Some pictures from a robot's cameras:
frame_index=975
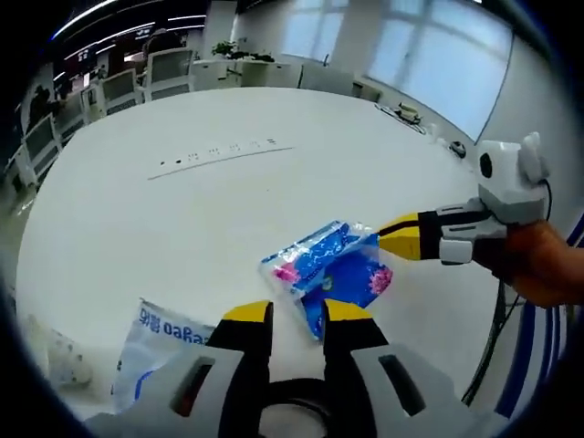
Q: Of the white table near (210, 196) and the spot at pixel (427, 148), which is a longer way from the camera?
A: Out of the white table near (210, 196) and the spot at pixel (427, 148), the one further from the camera is the spot at pixel (427, 148).
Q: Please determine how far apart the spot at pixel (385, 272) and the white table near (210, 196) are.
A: Between the spot at pixel (385, 272) and the white table near (210, 196), the distance is 10 inches.
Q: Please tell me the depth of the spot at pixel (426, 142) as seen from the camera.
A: The depth of the spot at pixel (426, 142) is 33 inches.
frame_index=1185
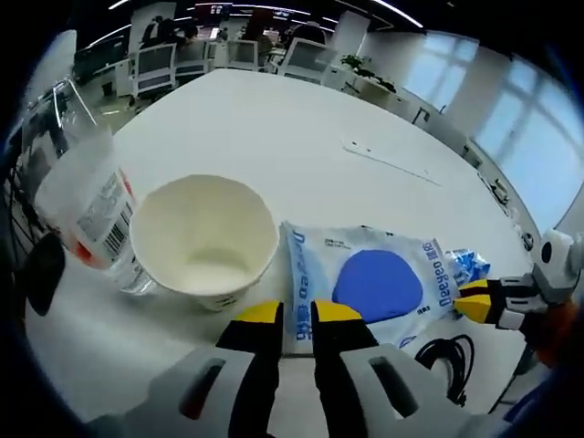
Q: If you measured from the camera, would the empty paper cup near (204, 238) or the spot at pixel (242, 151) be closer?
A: Of the empty paper cup near (204, 238) and the spot at pixel (242, 151), the shallower in depth is the empty paper cup near (204, 238).
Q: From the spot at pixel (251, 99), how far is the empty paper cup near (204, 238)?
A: The real-world distance between the spot at pixel (251, 99) and the empty paper cup near (204, 238) is approximately 16 inches.
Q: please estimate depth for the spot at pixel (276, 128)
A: The camera's distance to the spot at pixel (276, 128) comes out to 13 inches.
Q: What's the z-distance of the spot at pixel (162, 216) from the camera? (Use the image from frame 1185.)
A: Relative to the camera, the spot at pixel (162, 216) sits at a depth of 3 inches.
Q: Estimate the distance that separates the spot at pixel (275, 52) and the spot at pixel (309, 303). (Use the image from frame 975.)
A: The distance from the spot at pixel (275, 52) to the spot at pixel (309, 303) is 178 inches.
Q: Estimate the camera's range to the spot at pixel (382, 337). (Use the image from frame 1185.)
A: From where the picture was taken, the spot at pixel (382, 337) is about 5 inches away.
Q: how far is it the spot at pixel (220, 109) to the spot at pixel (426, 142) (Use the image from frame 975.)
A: The vector from the spot at pixel (220, 109) to the spot at pixel (426, 142) has a length of 40 inches.
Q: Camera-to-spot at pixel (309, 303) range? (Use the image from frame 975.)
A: The depth of the spot at pixel (309, 303) is 7 inches.
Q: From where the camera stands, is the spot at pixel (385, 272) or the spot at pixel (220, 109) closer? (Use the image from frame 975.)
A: For the spot at pixel (385, 272) versus the spot at pixel (220, 109), closer to the camera is the spot at pixel (385, 272).
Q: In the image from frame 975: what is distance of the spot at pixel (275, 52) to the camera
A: Measured from the camera, the spot at pixel (275, 52) is 115 inches away.
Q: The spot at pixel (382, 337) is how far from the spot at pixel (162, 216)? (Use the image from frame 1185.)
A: The vector from the spot at pixel (162, 216) to the spot at pixel (382, 337) has a length of 8 inches.
